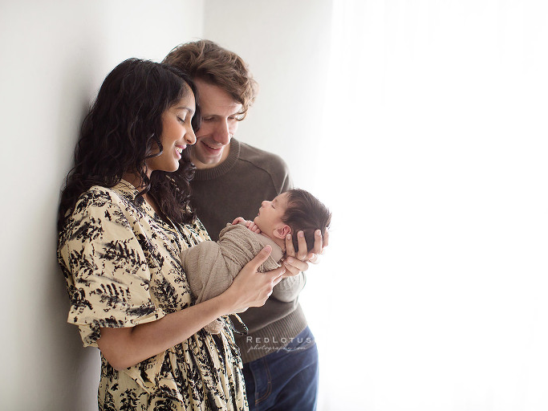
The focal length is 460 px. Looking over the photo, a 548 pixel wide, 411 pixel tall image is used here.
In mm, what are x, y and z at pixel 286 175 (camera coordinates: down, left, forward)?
(-120, -51, 1827)

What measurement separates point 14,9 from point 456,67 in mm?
2189

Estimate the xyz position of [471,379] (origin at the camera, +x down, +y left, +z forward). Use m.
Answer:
(0.95, -1.08, 2.49)

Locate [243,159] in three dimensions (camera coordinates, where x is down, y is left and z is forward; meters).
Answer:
(-0.18, 0.12, 1.78)

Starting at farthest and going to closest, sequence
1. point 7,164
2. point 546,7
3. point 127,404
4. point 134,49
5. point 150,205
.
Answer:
point 546,7 → point 134,49 → point 150,205 → point 127,404 → point 7,164

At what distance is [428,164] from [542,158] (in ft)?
1.86

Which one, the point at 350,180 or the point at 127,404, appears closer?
the point at 127,404

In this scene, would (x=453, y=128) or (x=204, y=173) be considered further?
(x=453, y=128)

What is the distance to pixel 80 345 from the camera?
1.22 meters

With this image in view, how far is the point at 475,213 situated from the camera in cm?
243

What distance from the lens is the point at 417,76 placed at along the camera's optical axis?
2458mm

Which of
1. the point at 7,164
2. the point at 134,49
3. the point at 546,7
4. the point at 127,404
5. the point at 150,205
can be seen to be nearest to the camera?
the point at 7,164

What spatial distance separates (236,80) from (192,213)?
1.52 feet

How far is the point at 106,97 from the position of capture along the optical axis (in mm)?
1180

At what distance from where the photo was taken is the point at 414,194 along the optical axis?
2.48 m

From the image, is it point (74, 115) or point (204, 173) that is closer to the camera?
point (74, 115)

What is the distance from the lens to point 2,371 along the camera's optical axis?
86 cm

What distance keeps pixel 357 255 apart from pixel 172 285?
63.0 inches

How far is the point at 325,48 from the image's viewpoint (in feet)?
8.47

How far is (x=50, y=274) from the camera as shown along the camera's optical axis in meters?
1.04

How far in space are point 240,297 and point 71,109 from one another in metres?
0.62

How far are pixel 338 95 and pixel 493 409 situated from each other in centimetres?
190

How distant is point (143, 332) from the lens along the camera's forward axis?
1007 millimetres
